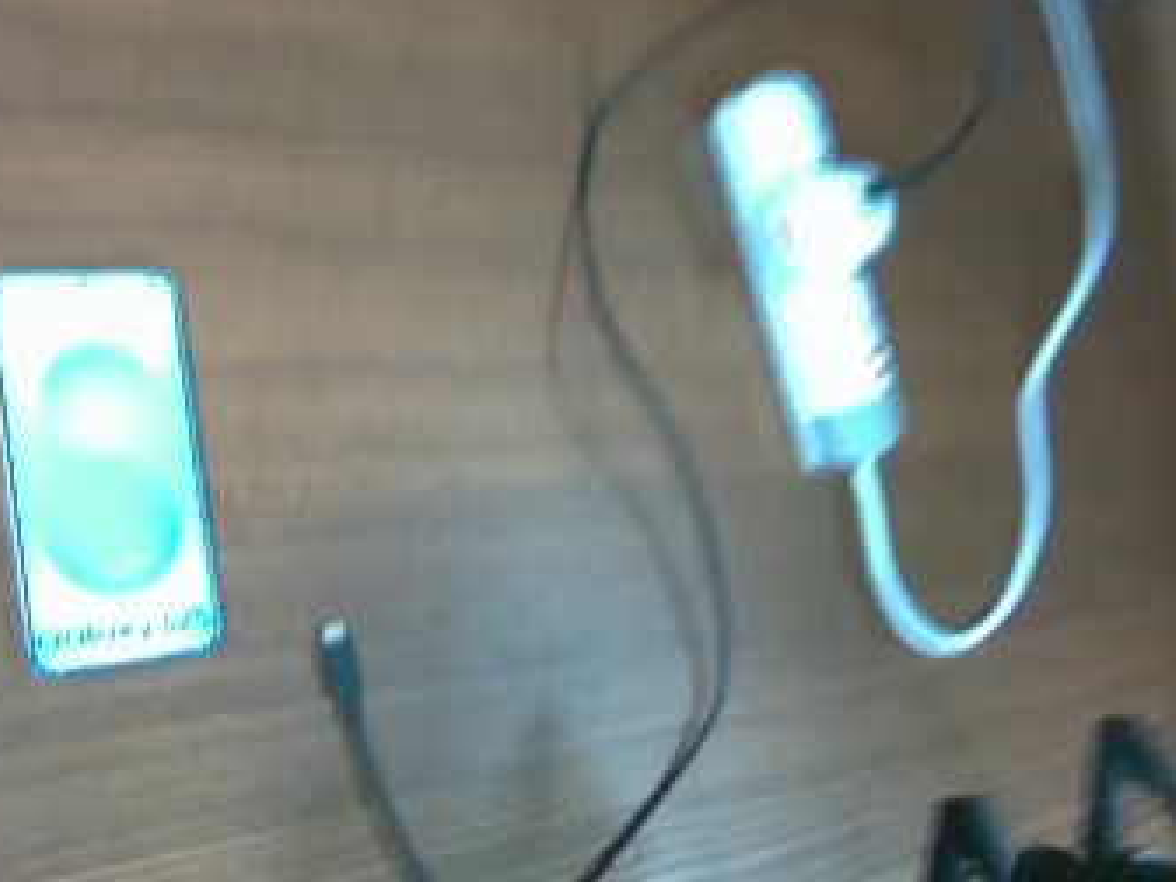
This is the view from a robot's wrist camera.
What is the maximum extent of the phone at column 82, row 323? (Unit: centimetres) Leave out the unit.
14.8
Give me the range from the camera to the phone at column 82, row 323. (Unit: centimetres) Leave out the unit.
42.8
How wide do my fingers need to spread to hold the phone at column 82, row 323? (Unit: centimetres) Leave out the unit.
7.1
